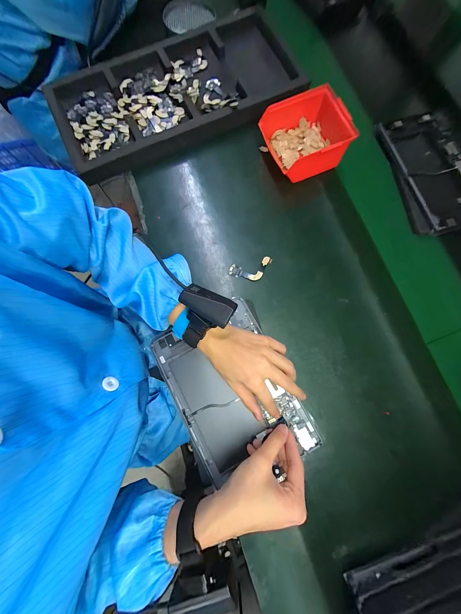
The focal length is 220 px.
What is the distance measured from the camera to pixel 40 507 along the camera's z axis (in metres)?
0.180

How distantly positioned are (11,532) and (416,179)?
70.8 centimetres

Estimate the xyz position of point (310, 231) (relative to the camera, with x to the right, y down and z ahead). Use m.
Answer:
(0.148, -0.140, 0.399)

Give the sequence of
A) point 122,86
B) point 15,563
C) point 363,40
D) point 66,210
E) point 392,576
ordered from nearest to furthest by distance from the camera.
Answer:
point 15,563 < point 66,210 < point 392,576 < point 122,86 < point 363,40

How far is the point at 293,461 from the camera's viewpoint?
0.282m

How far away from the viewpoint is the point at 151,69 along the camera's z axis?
45.0 centimetres

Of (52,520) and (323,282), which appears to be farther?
(323,282)

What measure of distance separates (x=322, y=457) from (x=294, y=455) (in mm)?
87

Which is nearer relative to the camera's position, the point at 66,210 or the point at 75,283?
the point at 66,210

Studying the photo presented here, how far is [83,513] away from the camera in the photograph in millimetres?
200

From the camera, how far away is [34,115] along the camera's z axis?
59.1cm

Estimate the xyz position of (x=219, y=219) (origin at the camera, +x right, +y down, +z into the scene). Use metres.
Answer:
(-0.021, -0.164, 0.403)

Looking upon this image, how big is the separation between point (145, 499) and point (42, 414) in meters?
0.183

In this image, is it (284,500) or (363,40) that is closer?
(284,500)

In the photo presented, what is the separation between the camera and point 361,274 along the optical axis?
0.384m

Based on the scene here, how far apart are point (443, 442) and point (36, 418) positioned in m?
0.539

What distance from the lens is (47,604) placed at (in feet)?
0.524

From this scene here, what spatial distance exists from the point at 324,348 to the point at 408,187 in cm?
34.9

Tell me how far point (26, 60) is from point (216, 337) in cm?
79.8

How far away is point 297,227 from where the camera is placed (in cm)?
40.0

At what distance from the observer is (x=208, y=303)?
0.872ft

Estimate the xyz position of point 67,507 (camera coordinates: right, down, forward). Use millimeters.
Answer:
(-146, 180, 194)

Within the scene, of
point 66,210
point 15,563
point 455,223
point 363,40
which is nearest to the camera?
point 15,563
